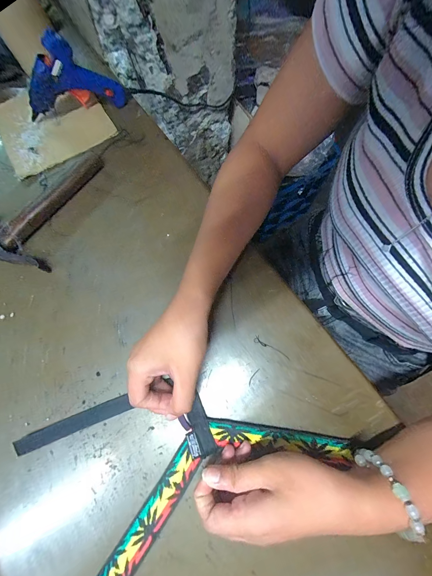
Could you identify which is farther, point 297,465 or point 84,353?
point 84,353

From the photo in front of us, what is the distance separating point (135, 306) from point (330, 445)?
0.255 metres

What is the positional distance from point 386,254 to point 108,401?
0.314 metres

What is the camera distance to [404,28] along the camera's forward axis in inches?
5.63

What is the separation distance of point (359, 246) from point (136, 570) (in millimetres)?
361

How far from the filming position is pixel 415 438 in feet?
0.689

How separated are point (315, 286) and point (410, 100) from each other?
27.3cm

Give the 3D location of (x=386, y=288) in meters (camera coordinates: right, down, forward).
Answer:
(0.164, 0.001, 0.227)

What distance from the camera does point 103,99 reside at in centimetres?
36.1

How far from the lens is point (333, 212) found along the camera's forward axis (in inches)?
9.60

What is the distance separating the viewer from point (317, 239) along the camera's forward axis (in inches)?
15.03

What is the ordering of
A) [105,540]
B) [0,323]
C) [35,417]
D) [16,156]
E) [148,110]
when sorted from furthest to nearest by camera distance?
[148,110] → [16,156] → [0,323] → [35,417] → [105,540]

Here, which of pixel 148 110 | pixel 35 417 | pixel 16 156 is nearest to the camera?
pixel 35 417

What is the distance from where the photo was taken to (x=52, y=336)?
280 mm

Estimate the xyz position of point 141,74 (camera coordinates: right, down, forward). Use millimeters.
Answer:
(-125, -357, 393)

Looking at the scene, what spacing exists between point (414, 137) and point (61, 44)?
429mm

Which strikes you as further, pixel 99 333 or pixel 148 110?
pixel 148 110

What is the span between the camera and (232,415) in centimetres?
24.8

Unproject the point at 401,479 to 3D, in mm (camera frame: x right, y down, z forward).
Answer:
(144, 149, 183)

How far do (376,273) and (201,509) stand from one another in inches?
10.27

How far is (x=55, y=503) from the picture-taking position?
23.3 cm

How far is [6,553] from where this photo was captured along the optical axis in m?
0.220

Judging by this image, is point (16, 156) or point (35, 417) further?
point (16, 156)
